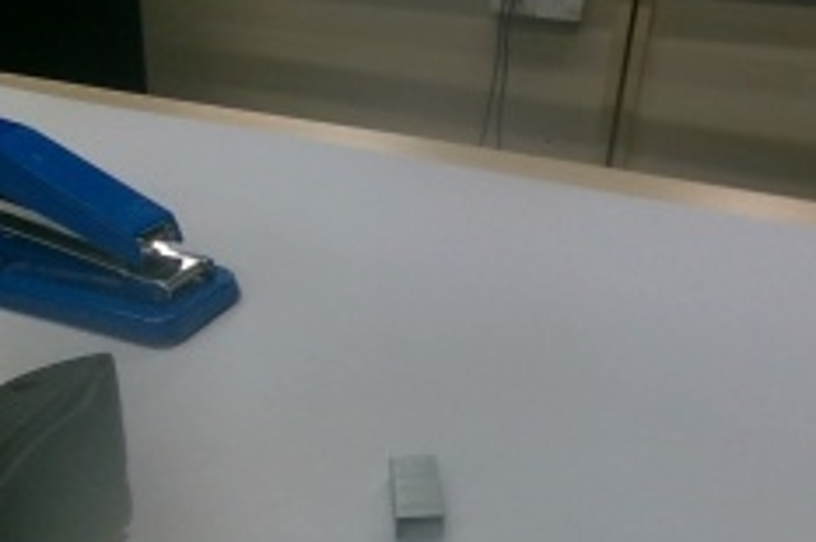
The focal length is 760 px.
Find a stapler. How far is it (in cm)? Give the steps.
Location: (54, 246)
Opposite edges: (42, 316), (89, 166)
Apparent size = √((89 − 42)² + (316 − 166)²) = 157 px
Actual size ≈ 5.9 cm
Distance from the camera = focal length × actual size / apparent size = 760 × 5.9 / 157 = 28.6 cm
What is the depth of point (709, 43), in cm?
136.9
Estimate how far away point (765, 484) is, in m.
0.217
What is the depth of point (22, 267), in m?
0.291
